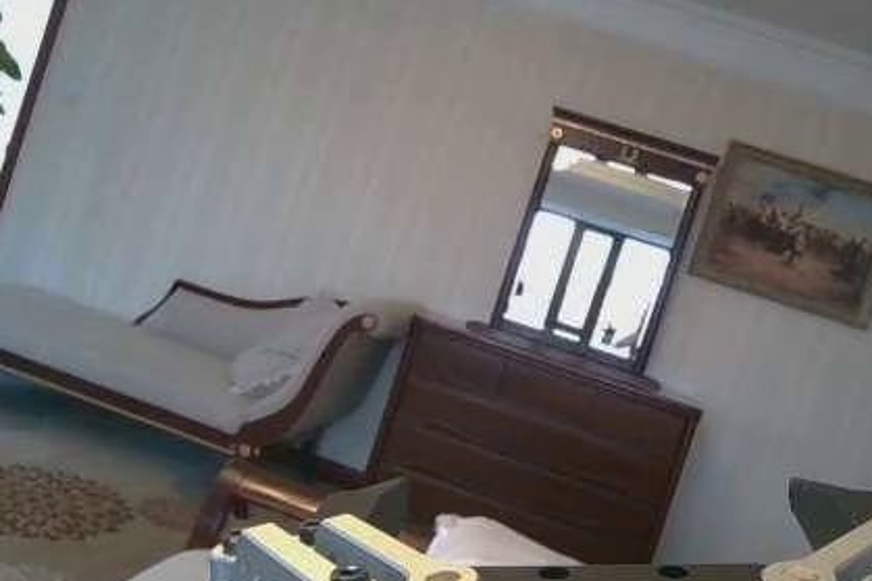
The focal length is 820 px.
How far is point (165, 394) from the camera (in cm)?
290.0
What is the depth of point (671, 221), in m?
3.492
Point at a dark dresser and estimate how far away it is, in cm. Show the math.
Pixel: (542, 442)
Edges: (390, 405), (672, 492)
Apparent span = √((672 − 390)² + (492 − 405)²) = 295 px
True span ≈ 111.5 cm
Depth = focal length × true span / apparent span = 820 × 111.5 / 295 = 309.9 cm
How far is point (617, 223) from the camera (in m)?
3.509
